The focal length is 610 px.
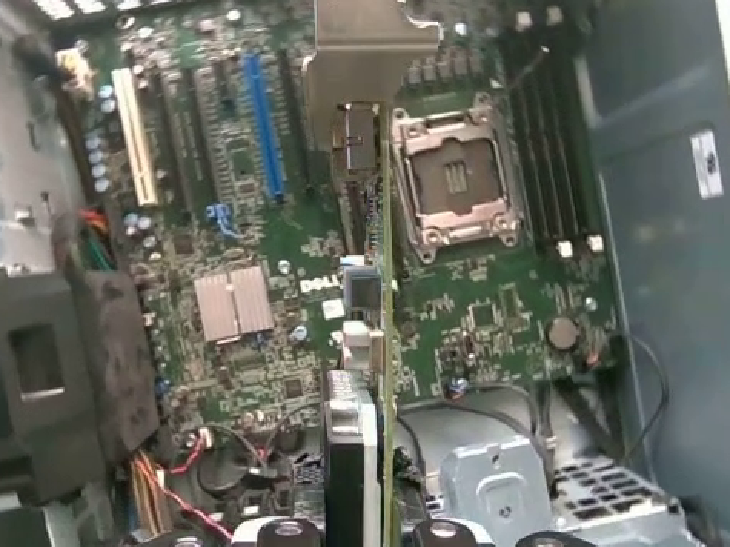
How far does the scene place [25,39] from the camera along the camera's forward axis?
0.320 meters

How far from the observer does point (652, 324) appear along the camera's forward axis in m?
0.377

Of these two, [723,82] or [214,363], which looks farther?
[214,363]

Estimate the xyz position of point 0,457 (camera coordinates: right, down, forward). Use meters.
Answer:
(-0.153, 0.077, 0.240)

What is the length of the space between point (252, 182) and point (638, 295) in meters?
0.254

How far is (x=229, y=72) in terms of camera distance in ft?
1.281

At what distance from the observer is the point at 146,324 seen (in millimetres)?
379

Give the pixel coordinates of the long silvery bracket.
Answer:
(366, 40)

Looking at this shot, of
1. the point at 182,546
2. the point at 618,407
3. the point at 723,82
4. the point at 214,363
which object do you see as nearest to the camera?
the point at 182,546

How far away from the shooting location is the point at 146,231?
15.10 inches

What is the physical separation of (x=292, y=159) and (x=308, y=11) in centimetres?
9.6

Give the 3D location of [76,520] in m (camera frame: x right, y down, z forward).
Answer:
(-0.139, 0.118, 0.276)

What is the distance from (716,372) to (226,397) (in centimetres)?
28.2

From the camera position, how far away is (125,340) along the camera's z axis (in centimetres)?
32.4

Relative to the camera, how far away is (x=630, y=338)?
401 mm

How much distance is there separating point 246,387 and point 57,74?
0.725 feet

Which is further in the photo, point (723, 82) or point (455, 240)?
point (455, 240)

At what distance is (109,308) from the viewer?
1.020 feet
